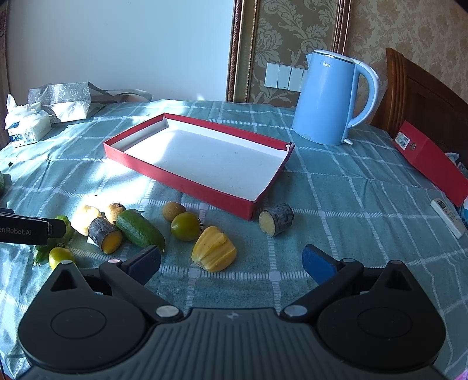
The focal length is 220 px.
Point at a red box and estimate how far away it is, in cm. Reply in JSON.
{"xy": [413, 144], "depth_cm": 45.1}
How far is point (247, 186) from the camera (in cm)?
34.4
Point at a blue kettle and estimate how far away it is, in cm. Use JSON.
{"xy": [324, 119], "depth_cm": 47.7}
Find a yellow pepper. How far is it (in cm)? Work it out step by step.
Position in the image: (213, 252)
Edges: (198, 238), (229, 264)
Apparent size = sqrt((229 - 198)**2 + (264 - 238)**2) = 40 px
Actual size ~ 4.4 cm
Depth = focal length * actual size / apparent size = 220 * 4.4 / 40 = 24.2 cm
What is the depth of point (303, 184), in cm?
36.9
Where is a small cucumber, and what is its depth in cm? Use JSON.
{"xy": [134, 226], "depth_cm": 23.3}
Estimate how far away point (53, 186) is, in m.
0.30
